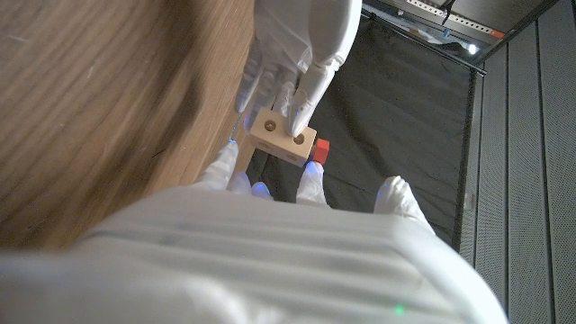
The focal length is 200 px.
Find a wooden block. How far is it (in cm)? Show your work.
Location: (271, 139)
Endpoints: (253, 124), (310, 149)
Size in the image = sqrt((310 - 253)^2 + (149 - 124)^2) = 62 px
Real size: about 6.1 cm
Depth = focal length * real size / size in the image = 200 * 6.1 / 62 = 19.7 cm
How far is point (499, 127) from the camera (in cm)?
144.1
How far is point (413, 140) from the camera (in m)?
0.824
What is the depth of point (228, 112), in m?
0.393
